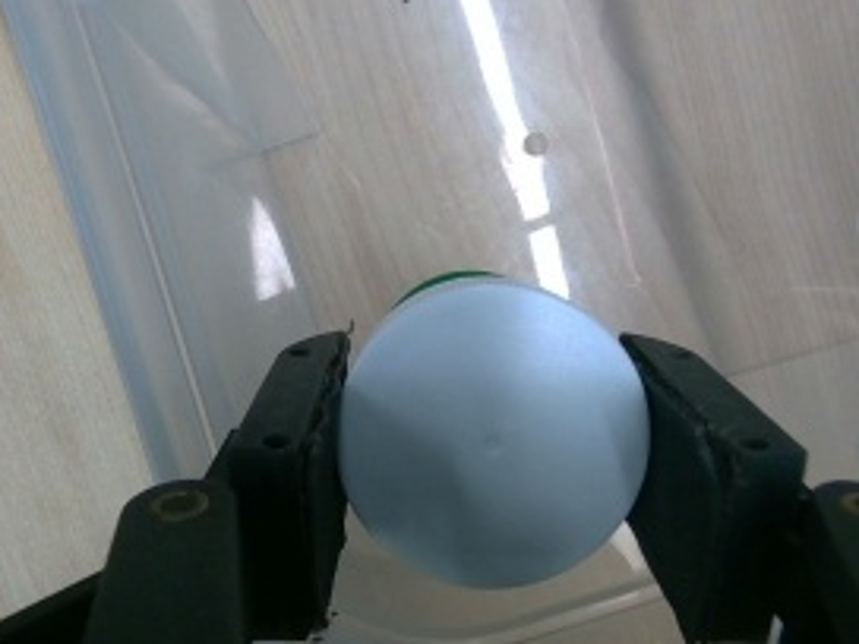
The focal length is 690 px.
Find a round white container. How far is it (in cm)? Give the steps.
Location: (487, 430)
Opposite edges: (353, 364), (633, 504)
Span in pixels = sqrt((633 - 353)**2 + (504 - 364)**2) = 313 px
Physical span ~ 3.9 cm
Distance = focal length * physical span / span in pixels = 690 * 3.9 / 313 = 8.6 cm
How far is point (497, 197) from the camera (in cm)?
17.6
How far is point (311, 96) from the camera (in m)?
0.17
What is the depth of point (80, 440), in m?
0.18
